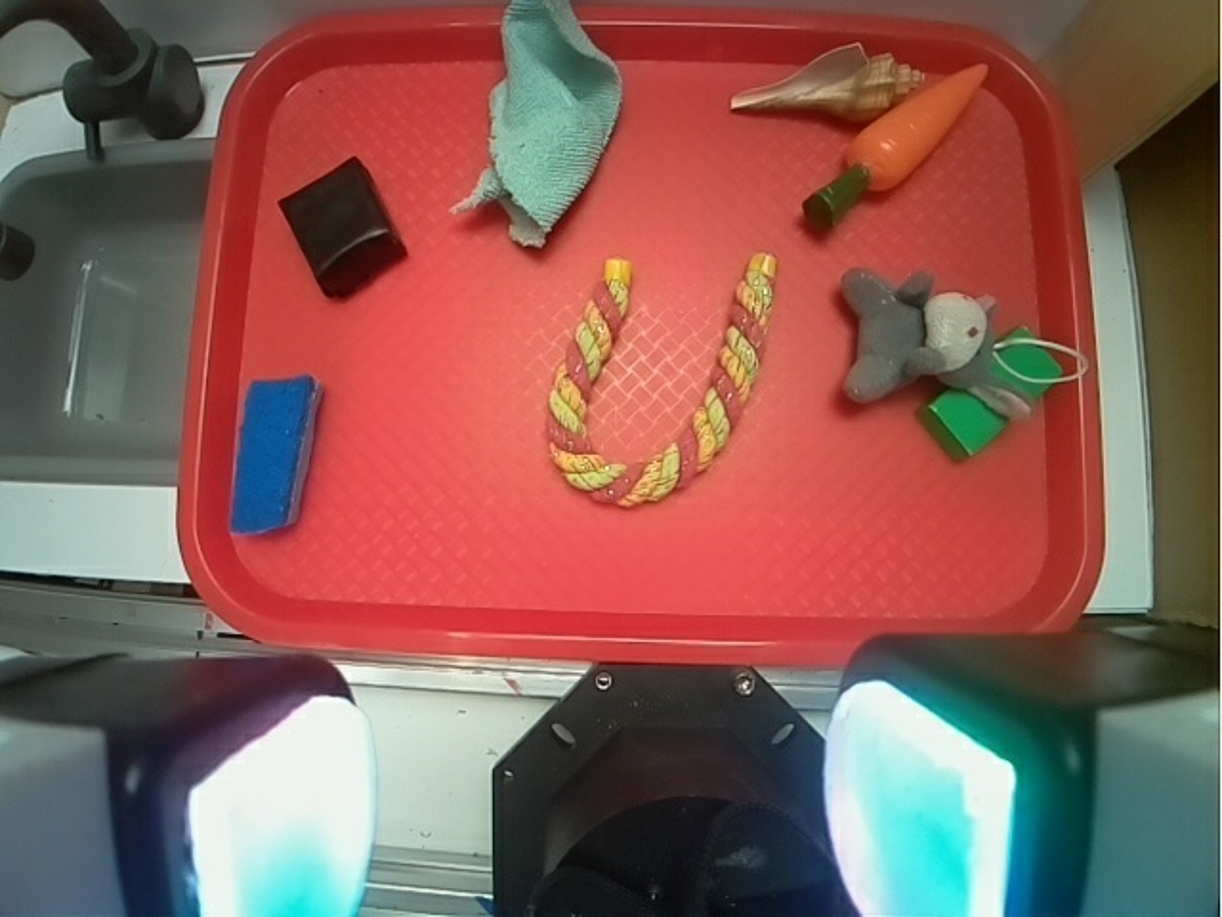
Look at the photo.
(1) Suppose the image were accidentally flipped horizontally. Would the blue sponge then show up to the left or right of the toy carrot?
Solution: right
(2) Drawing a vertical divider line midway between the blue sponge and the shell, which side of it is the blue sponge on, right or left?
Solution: left
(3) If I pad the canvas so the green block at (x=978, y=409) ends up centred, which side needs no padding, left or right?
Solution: left
